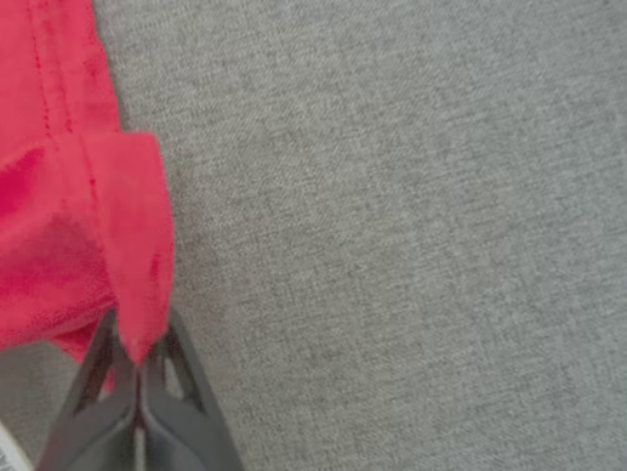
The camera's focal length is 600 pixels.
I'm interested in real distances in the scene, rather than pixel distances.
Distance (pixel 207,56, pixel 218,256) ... 52 millimetres
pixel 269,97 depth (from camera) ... 155 millimetres
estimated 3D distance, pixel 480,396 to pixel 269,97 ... 87 millimetres
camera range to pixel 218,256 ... 146 millimetres
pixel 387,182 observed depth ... 154 millimetres
